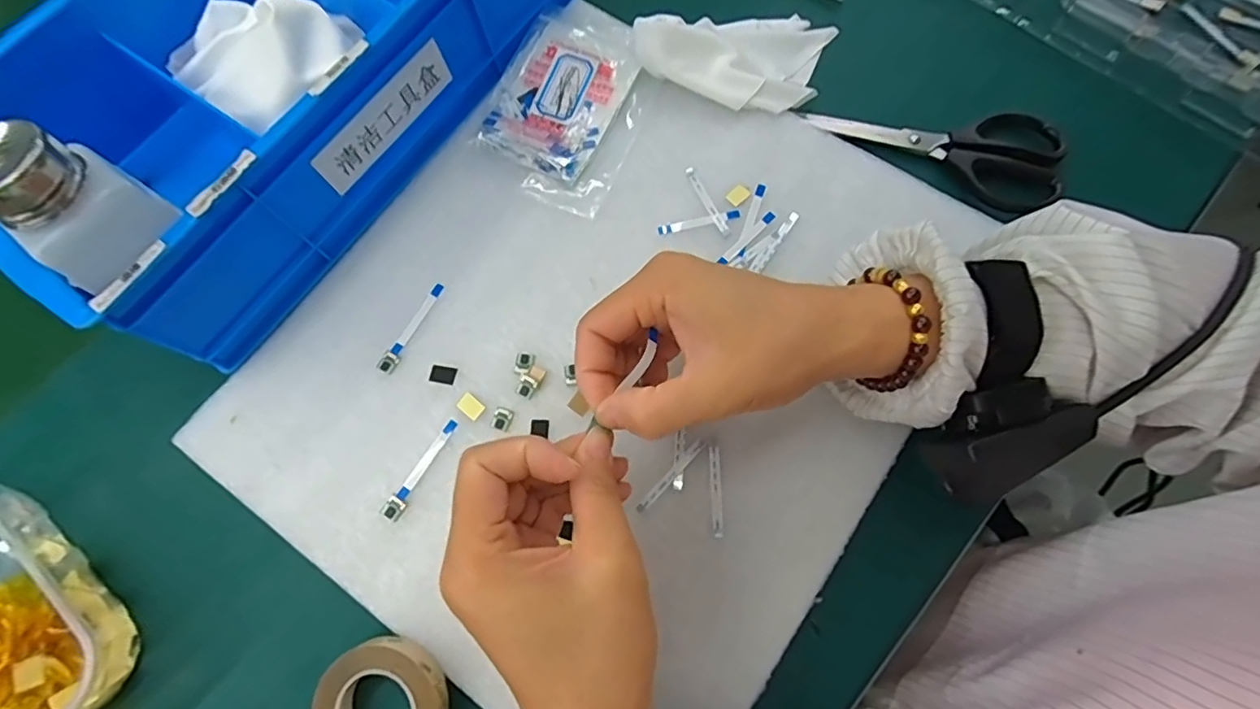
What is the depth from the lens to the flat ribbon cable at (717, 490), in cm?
29.6
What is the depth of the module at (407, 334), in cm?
32.8
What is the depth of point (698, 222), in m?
0.34
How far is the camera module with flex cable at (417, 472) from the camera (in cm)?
30.5
